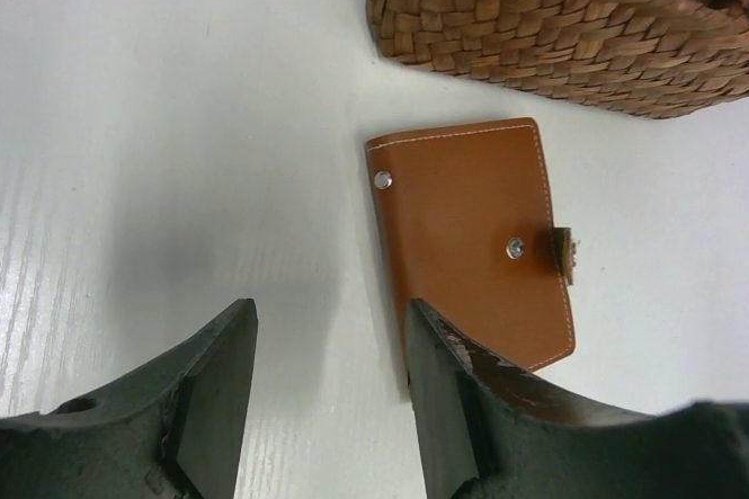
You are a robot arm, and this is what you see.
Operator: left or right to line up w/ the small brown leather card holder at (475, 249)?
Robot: right
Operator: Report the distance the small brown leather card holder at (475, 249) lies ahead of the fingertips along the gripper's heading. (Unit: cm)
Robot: 3.9 centimeters
